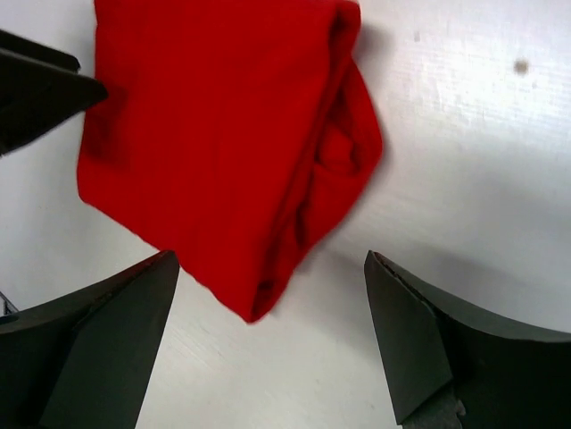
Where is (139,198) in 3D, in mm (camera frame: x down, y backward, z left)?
(-19, -308, 129)

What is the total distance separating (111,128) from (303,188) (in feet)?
0.635

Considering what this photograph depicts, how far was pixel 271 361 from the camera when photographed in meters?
0.294

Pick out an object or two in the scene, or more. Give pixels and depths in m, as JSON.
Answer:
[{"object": "shirt", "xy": [223, 134], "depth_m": 0.249}]

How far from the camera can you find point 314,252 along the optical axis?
25.4cm

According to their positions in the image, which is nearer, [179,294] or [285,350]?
[285,350]

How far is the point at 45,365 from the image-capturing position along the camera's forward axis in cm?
6.8

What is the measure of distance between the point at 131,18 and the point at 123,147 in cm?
10.3

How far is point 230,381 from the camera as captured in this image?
0.325m

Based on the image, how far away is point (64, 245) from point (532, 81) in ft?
1.633

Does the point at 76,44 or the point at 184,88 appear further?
the point at 76,44

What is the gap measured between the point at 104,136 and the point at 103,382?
272 millimetres

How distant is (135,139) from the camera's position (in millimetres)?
294

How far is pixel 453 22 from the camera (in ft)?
0.605

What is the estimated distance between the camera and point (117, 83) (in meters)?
0.292

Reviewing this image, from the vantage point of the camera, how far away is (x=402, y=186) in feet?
0.700

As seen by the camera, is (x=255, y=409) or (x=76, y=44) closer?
(x=255, y=409)

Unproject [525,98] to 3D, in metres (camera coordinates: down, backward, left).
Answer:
(-0.061, -0.175, -0.121)
